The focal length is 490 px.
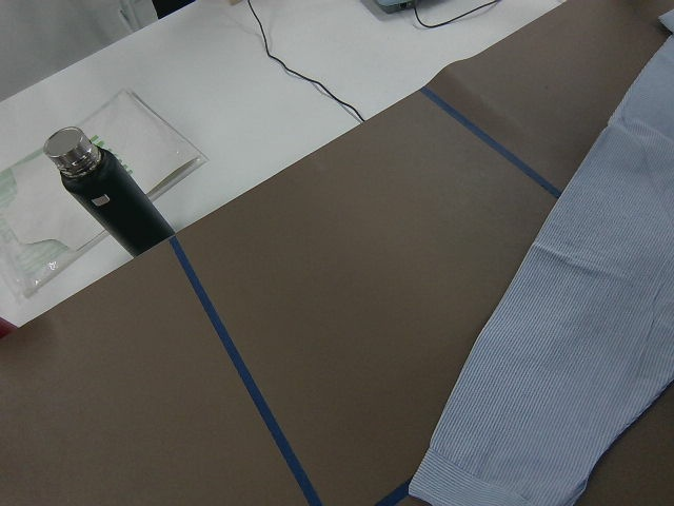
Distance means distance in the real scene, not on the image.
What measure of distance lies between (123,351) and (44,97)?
73.1cm

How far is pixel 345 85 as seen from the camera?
34.65 inches

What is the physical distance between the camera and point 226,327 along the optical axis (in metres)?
0.55

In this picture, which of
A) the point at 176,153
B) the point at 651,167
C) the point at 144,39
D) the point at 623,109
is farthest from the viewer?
the point at 144,39

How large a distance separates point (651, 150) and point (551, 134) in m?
0.11

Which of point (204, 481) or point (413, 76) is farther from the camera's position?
point (413, 76)

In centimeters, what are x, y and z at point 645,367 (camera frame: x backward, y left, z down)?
(-45.1, -28.4, 10.3)

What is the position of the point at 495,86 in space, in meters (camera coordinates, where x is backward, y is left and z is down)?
(-0.669, -0.216, -0.231)

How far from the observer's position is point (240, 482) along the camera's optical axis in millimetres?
458

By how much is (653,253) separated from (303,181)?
0.41 m

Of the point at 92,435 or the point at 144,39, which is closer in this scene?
the point at 92,435

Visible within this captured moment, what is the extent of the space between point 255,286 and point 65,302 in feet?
0.79

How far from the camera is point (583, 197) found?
1.818ft

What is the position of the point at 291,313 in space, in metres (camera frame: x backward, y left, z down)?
(-0.541, 0.051, 0.064)

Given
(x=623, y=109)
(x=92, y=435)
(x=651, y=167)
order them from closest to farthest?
1. (x=92, y=435)
2. (x=651, y=167)
3. (x=623, y=109)

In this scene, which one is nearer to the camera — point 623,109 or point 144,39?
point 623,109

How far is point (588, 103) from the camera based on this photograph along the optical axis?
24.69 inches

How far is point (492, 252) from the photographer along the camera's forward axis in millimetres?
538

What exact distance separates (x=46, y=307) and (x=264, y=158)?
402 mm

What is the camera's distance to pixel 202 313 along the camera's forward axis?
22.06 inches

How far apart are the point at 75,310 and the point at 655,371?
627 millimetres

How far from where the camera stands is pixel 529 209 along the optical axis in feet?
1.83

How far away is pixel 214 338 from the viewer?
541 mm
